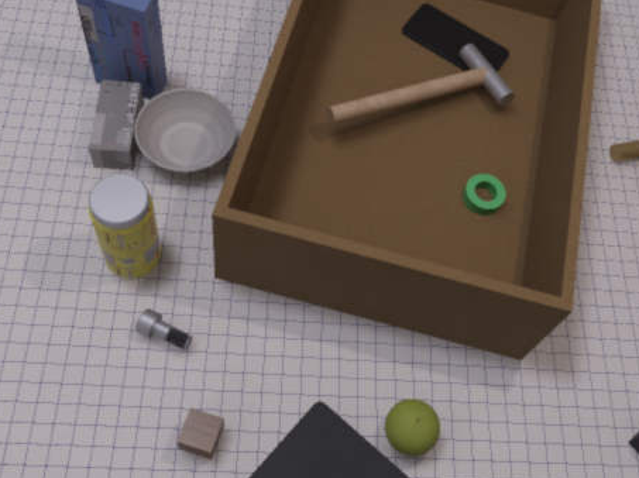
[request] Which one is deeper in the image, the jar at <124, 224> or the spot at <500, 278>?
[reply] the spot at <500, 278>
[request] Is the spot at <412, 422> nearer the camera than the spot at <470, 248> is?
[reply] yes
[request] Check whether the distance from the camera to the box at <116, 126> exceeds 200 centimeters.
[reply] no
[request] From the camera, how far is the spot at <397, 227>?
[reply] 104.5 centimeters
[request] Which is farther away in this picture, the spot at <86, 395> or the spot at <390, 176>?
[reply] the spot at <390, 176>
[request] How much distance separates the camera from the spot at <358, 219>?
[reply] 104.5 centimeters
